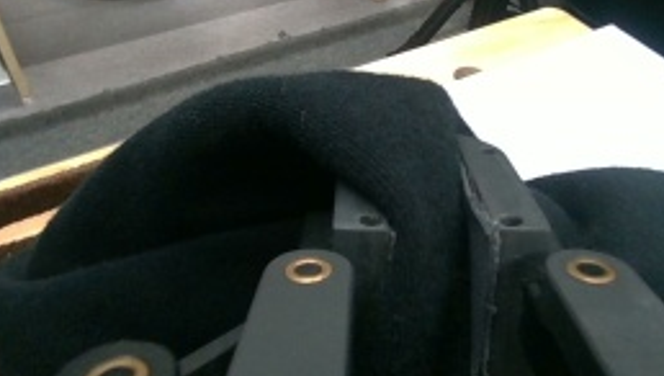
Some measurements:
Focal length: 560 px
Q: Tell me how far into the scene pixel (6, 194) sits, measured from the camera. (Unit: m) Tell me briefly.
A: 0.355 m or so.
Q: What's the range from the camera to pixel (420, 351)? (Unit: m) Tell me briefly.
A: Roughly 0.084 m from the viewpoint.
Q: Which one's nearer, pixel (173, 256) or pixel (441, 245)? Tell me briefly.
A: Pixel (441, 245) is closer.
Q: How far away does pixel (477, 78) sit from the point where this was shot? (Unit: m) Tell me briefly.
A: About 0.671 m.
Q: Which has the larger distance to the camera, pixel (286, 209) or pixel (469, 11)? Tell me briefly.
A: Pixel (469, 11), I'd say.
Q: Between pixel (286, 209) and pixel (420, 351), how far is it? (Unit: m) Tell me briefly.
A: roughly 0.049 m
